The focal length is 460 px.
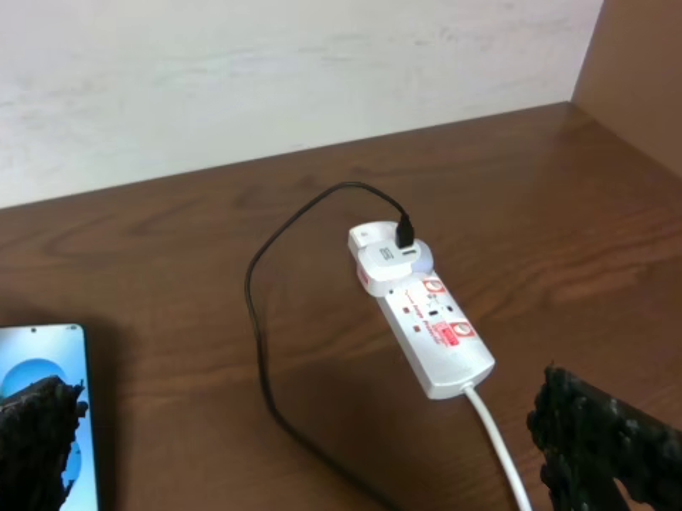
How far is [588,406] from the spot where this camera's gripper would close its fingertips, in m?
0.055

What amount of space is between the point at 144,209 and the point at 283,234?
198mm

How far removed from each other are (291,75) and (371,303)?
0.325 m

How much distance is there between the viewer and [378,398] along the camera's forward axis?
40.6cm

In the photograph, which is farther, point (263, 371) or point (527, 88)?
point (527, 88)

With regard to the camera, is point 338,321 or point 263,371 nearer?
point 263,371

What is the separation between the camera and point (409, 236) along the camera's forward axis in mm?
451

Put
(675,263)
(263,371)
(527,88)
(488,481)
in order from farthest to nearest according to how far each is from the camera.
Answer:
1. (527,88)
2. (675,263)
3. (263,371)
4. (488,481)

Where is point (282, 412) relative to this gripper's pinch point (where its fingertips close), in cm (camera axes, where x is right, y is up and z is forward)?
(-4.1, -10.1, 30.0)

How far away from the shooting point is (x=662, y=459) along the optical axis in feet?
0.233

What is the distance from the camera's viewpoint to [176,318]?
46.4cm

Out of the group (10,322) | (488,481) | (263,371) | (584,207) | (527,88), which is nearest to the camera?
(488,481)

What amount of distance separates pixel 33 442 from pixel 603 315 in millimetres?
503

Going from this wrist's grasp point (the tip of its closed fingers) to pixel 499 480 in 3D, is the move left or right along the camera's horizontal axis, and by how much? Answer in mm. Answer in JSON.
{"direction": "right", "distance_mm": 128}

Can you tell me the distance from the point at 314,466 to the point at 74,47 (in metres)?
0.503

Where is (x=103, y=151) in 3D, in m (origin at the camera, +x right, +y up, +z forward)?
(-0.312, 0.137, 0.573)

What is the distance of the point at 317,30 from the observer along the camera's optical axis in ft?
1.891

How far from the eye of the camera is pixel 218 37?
0.537 m

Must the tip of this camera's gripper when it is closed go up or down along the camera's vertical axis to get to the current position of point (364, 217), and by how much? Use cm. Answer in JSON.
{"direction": "up", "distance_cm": 8.1}

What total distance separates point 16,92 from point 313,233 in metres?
0.381

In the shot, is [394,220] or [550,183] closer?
[394,220]

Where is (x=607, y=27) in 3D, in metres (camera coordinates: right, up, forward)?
(0.375, 0.324, 0.689)

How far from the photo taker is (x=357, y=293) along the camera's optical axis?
1.609ft

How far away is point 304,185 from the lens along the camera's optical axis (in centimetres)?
62.9

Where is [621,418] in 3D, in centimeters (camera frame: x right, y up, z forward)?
(4.6, -2.7, 8.0)

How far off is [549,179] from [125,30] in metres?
0.556

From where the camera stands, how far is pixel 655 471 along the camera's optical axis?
0.233ft
